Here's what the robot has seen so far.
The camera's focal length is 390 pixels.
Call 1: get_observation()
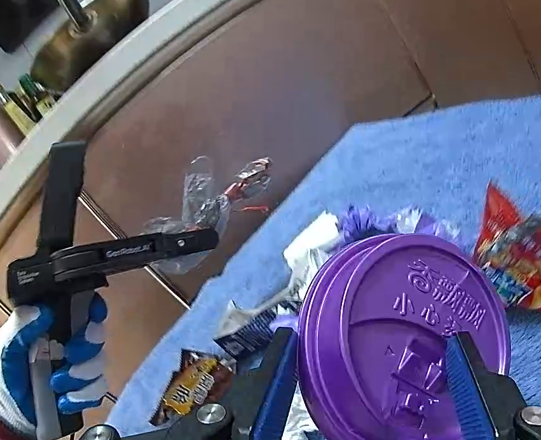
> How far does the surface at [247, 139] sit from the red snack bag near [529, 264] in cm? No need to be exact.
49
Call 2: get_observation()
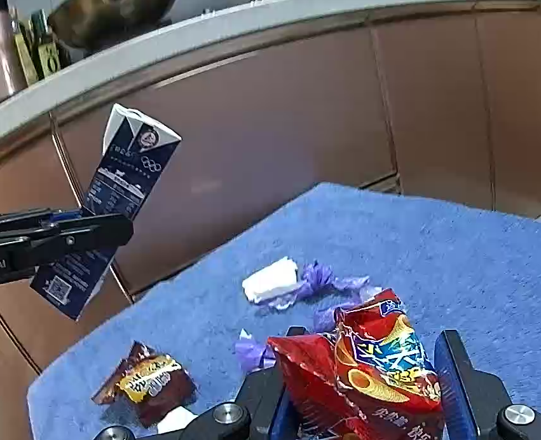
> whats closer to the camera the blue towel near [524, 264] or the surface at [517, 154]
blue towel near [524, 264]
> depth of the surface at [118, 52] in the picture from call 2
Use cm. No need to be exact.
52
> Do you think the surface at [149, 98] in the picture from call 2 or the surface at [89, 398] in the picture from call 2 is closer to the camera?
surface at [89, 398] in the picture from call 2
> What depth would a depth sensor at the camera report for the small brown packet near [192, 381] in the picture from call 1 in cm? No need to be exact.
31
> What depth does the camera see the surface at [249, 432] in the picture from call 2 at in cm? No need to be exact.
7
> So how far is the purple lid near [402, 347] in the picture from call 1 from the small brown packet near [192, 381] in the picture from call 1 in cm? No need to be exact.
24
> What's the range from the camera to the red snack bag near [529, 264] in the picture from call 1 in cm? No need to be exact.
18
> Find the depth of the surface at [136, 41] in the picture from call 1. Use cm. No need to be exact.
52
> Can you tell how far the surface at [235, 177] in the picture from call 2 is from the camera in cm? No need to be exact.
66
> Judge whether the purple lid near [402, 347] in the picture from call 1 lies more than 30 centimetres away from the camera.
No.
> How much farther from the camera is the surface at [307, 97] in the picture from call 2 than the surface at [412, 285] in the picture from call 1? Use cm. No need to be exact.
53
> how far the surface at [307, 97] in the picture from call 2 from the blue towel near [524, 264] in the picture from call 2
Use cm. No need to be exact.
45
